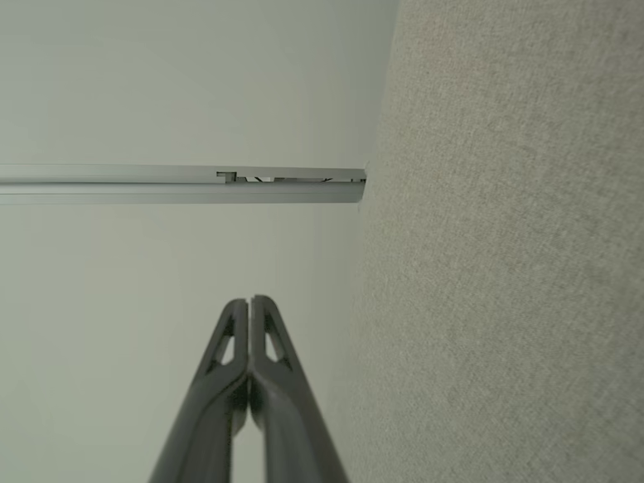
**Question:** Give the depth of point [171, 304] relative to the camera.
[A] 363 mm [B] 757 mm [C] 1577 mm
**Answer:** [B] 757 mm

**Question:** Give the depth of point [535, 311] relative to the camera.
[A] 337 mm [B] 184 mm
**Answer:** [B] 184 mm

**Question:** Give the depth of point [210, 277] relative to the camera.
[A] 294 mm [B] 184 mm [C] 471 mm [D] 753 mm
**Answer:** [D] 753 mm

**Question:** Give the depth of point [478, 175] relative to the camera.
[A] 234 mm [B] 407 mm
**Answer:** [A] 234 mm

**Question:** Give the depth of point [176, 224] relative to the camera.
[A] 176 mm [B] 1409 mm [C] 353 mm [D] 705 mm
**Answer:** [D] 705 mm

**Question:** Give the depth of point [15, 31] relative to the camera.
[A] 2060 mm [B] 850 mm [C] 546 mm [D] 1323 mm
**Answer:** [C] 546 mm

